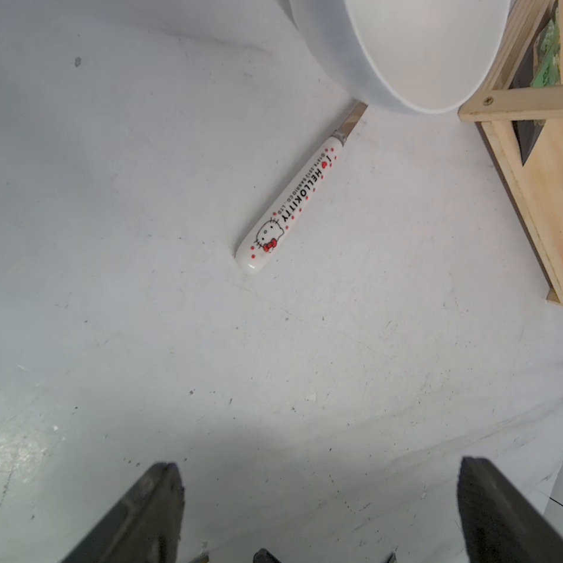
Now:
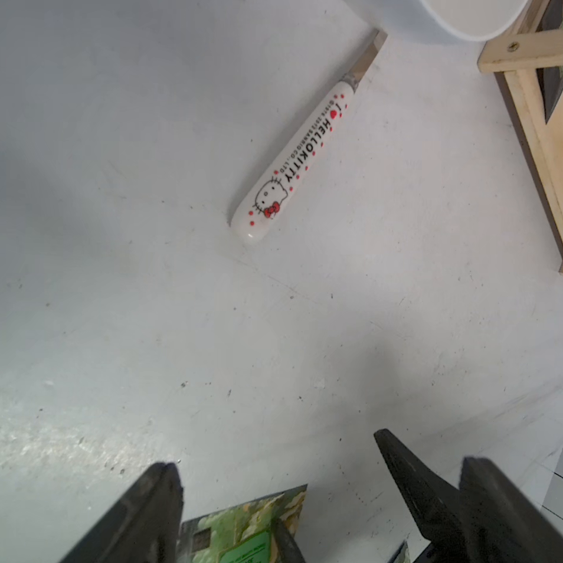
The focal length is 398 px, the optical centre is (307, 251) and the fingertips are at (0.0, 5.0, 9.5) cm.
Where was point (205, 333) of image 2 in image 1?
[211, 348]
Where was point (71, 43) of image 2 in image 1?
[114, 118]
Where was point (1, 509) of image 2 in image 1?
[40, 490]
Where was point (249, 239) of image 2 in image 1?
[251, 269]
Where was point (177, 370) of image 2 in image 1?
[187, 380]
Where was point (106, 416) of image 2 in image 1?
[127, 416]
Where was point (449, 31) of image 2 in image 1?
[411, 109]
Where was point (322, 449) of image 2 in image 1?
[313, 457]
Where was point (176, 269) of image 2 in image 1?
[189, 294]
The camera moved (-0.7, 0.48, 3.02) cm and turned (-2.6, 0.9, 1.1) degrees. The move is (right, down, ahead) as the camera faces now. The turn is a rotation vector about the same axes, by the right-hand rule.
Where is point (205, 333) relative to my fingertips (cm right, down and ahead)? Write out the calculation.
Match in image 1: (211, 348)
Lens distortion: small
Corrected for the turn = (211, 348) rotated by (2.6, -0.9, -1.1) degrees = (207, 331)
Parallax in x = 207 - 205 = 2 px, too small to triangulate
Depth by eye ≈ 16.8 cm
Right of the camera ≈ -4.3 cm
Down from the camera ≈ 3.3 cm
Offset = (right, down, depth) - fingertips = (-4.3, 3.3, 16.8) - (0.0, 5.0, 9.5) = (-4.3, -1.7, 7.3) cm
Between the fingers? no
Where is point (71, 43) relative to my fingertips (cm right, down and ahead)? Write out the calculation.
Match in image 1: (114, 118)
Lens distortion: small
Corrected for the turn = (114, 118) rotated by (2.6, -0.9, -1.1) degrees = (100, 100)
Parallax in y = 100 - 43 = 57 px
Pixels from centre = 100 - 251 = -151 px
Depth = (focal length · move down - pixels from centre · move ahead) / parallax = (398 · 0.48 - (-151) · 3.02) / 57 = (191.04 - (-456.02)) / 57 = 647.06 / 57 = 11.4 cm
Right of the camera ≈ -6.8 cm
Down from the camera ≈ -5.6 cm
Offset = (right, down, depth) - fingertips = (-6.8, -5.6, 11.4) - (0.0, 5.0, 9.5) = (-6.8, -10.6, 1.9) cm
Between the fingers? no
